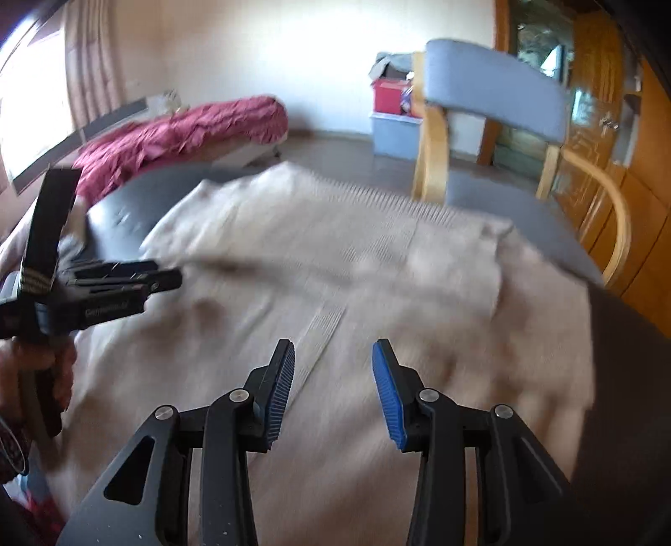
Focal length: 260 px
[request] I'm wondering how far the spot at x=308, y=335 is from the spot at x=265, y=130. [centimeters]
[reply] About 174 cm
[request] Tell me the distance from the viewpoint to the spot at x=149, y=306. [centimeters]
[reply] About 20 cm
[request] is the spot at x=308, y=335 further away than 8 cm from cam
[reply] Yes
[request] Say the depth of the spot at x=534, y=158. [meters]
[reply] About 1.90 m
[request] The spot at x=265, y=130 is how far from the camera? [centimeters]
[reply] About 150 cm
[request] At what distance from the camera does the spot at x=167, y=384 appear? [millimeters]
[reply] About 150 mm
